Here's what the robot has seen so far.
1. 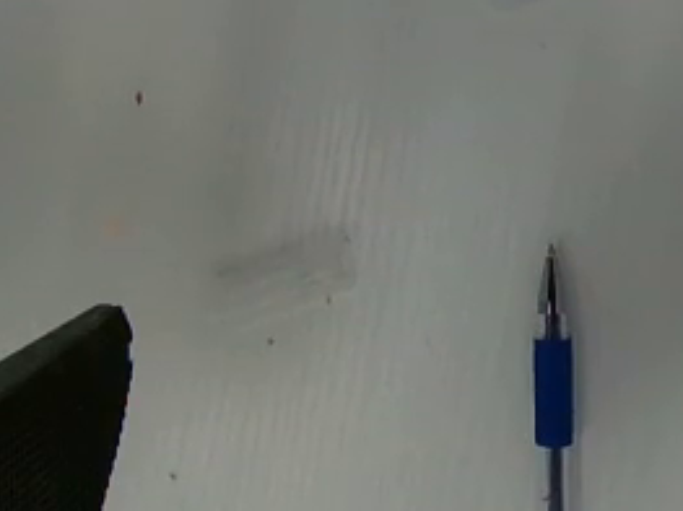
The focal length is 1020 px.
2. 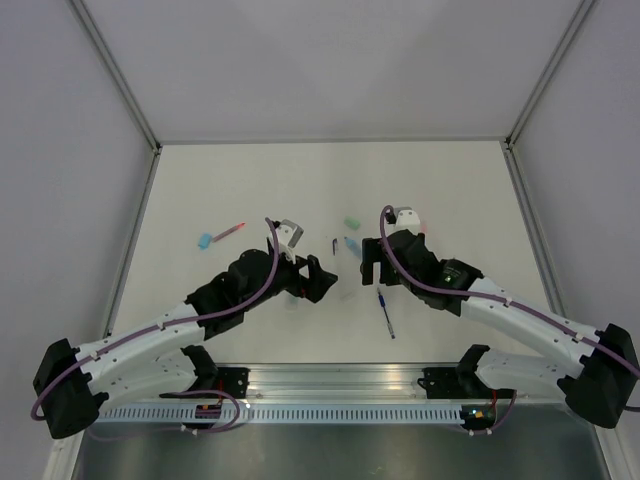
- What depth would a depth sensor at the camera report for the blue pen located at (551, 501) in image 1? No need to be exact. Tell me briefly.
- 28cm, roughly.
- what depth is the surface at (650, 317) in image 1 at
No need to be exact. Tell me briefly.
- 27cm, roughly.
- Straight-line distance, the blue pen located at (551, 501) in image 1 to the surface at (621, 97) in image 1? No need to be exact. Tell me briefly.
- Somewhere around 11cm.
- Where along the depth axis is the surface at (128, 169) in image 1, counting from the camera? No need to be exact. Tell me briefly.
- I'd estimate 31cm.
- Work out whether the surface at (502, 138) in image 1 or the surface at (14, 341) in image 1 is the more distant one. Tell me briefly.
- The surface at (14, 341) in image 1 lies farther out.
